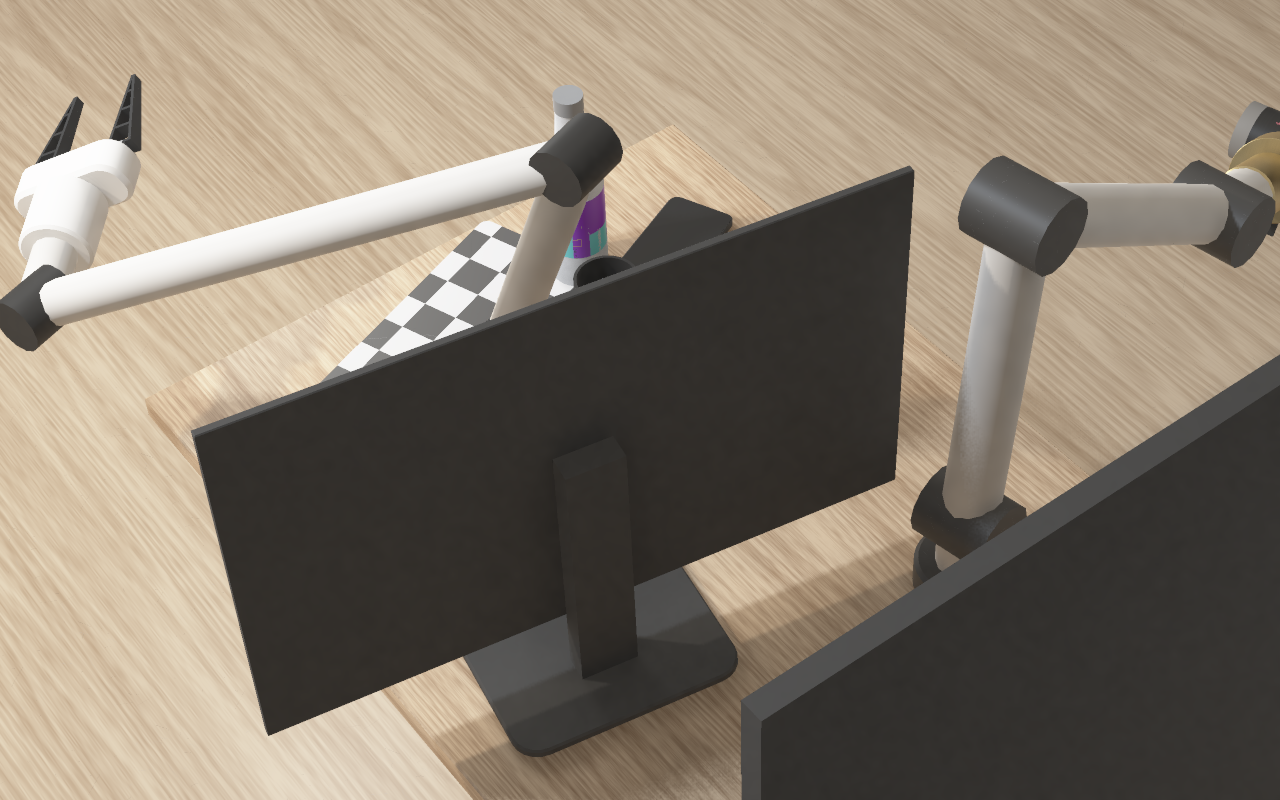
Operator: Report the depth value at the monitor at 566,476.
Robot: I'd say 2.00 meters.
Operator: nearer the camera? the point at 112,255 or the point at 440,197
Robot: That's the point at 440,197.
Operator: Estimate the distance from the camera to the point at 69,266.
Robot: Roughly 2.32 meters from the viewpoint.
